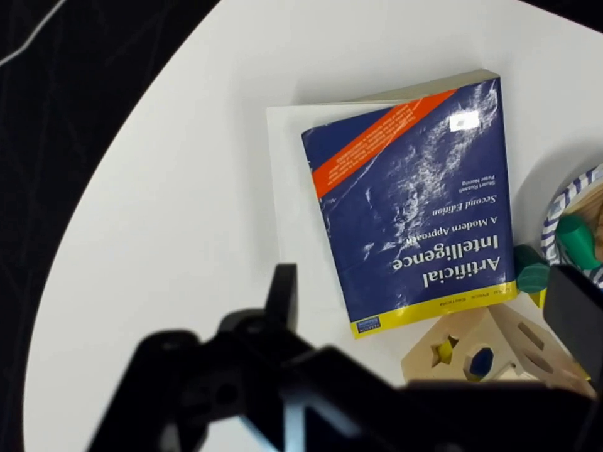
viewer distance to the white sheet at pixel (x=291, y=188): 44.0 centimeters
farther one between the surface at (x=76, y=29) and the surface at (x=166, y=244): the surface at (x=76, y=29)
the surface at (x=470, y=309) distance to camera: 51.8 centimeters
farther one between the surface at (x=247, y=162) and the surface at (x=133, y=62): the surface at (x=133, y=62)
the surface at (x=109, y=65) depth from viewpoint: 135.0 centimeters
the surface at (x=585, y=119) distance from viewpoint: 45.1 centimeters
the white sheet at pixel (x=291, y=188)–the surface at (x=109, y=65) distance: 113.5 centimeters
